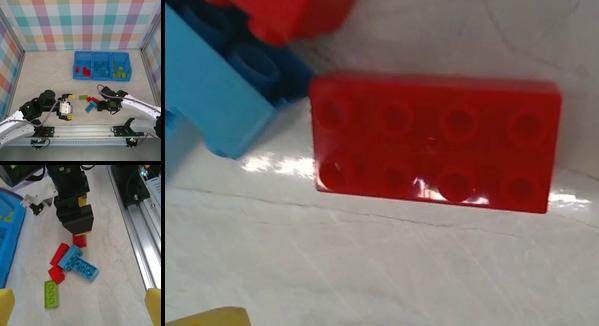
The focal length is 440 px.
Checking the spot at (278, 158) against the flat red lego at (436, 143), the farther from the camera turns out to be the spot at (278, 158).
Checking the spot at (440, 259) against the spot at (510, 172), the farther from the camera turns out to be the spot at (440, 259).
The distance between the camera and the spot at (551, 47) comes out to 11.2cm.
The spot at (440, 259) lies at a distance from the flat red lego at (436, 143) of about 5.1cm.
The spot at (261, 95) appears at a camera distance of 10.6cm.
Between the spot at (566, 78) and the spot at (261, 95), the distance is 7.9cm.
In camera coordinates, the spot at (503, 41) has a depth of 11.5cm.
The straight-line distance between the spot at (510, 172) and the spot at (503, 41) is 3.6cm.
